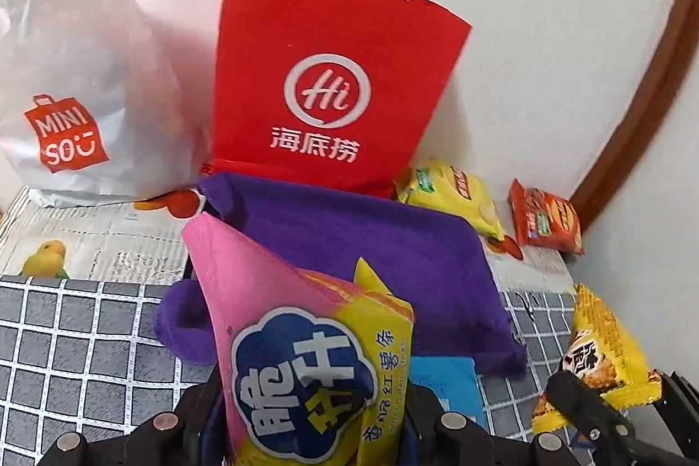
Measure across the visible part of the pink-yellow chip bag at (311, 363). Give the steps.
Real span ~ 4.7 cm
Opposite edges: (222, 379), (410, 347)
Span in pixels = sqrt((410 - 222)**2 + (379 - 347)**2) = 191 px
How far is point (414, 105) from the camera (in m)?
0.304
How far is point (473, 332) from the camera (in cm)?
33.8
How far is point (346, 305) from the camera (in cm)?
8.2
